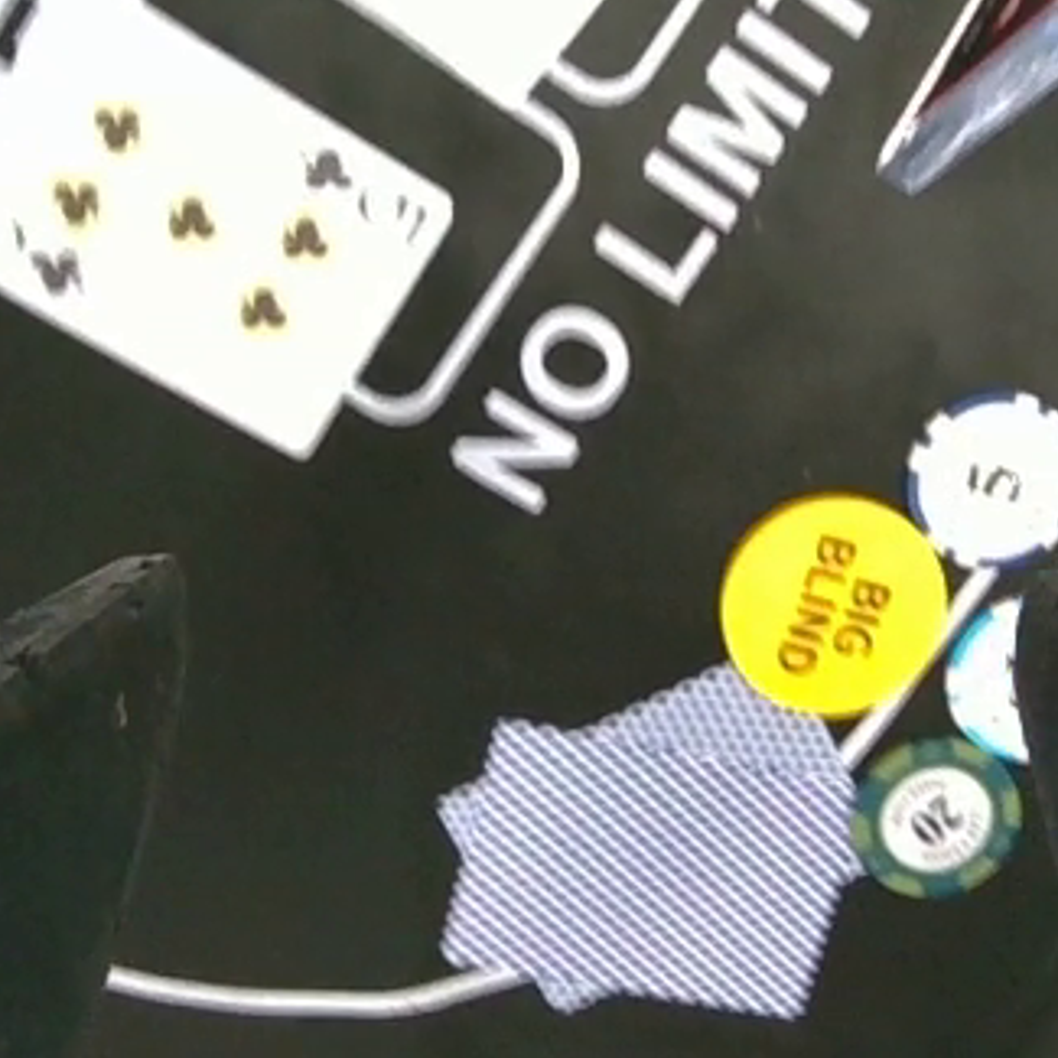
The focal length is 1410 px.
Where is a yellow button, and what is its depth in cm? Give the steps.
Position in the image: (838, 584)
Edge pixels: (721, 605), (945, 605)
Apparent span = 945 - 721 = 224 px
Real span ≈ 5.0 cm
Distance from the camera = focal length × real span / apparent span = 1410 × 5.0 / 224 = 31.5 cm
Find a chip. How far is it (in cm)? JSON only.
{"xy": [942, 802], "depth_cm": 32.8}
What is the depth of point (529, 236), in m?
0.290
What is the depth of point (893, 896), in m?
0.334
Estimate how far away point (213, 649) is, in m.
0.306
